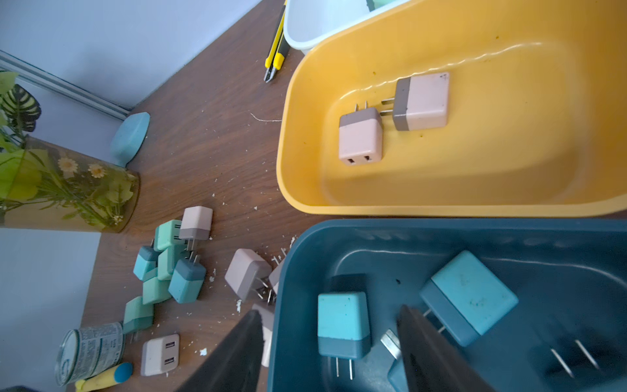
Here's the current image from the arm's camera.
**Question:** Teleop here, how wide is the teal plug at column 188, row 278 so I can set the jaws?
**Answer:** 4.6 cm

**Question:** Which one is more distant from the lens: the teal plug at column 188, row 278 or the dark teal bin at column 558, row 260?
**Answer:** the teal plug

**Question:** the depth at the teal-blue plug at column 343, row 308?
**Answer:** 18.9 cm

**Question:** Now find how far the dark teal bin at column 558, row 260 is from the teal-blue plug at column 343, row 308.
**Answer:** 15.6 cm

